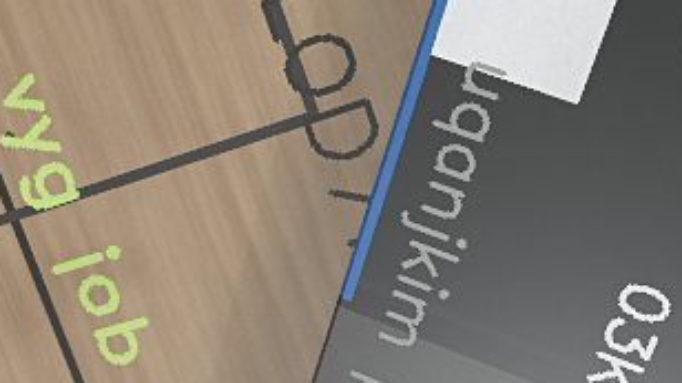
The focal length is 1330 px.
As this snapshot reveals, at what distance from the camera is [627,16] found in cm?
19.9

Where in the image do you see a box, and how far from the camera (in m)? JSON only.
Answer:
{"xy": [636, 273], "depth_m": 0.208}

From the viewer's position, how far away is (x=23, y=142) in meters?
0.26

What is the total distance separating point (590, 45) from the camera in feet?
0.66

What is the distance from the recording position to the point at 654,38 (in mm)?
199

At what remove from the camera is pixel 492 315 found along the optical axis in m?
0.22

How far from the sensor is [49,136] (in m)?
0.26
